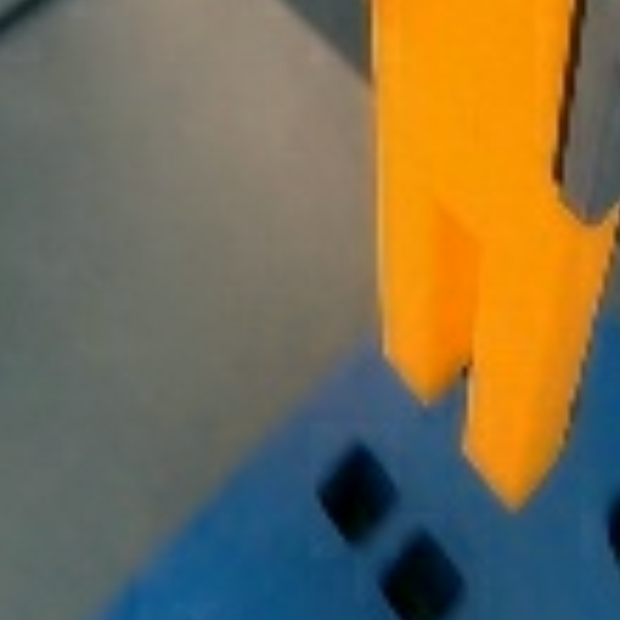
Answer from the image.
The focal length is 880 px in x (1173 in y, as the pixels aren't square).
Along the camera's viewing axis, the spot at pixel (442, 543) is 30.6 cm out.
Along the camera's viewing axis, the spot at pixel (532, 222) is 15.6 cm out.
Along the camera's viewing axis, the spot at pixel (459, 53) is 14.9 cm out.
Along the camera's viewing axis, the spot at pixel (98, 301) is 40.5 cm out.
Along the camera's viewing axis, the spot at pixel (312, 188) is 42.5 cm out.
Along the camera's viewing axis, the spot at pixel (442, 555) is 30.7 cm out.
